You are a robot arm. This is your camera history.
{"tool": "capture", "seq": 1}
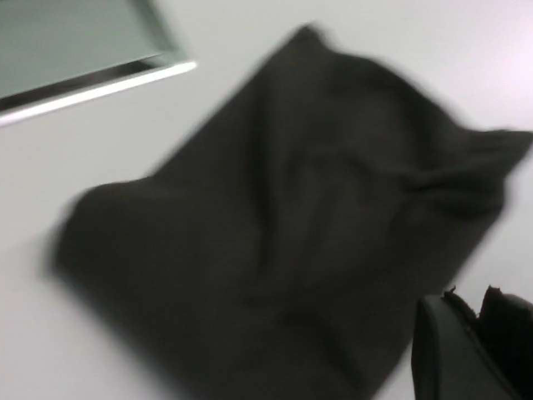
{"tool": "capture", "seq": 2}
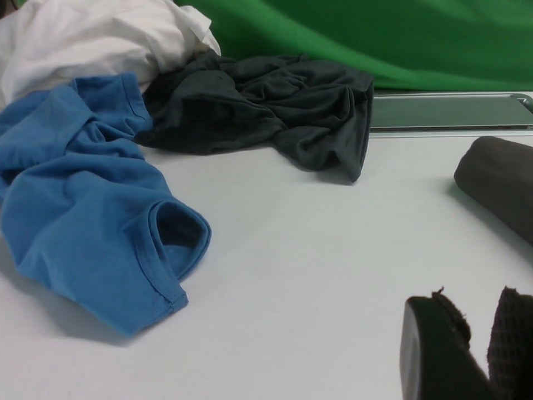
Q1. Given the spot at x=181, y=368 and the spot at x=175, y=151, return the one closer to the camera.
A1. The spot at x=181, y=368.

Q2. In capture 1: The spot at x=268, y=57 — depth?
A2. About 478 mm.

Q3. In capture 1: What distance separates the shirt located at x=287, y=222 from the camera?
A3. About 411 mm.

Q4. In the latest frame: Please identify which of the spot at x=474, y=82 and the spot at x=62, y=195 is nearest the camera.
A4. The spot at x=62, y=195.

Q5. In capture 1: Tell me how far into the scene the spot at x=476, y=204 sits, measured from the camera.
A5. About 445 mm.

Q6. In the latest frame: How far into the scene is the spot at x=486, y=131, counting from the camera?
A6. About 545 mm.

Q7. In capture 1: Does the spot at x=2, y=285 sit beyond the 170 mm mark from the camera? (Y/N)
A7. Y.

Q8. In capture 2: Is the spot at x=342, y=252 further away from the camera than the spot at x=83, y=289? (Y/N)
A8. Y.

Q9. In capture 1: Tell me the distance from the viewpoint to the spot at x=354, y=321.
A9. About 389 mm.

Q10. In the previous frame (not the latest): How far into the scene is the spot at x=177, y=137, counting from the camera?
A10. About 420 mm.

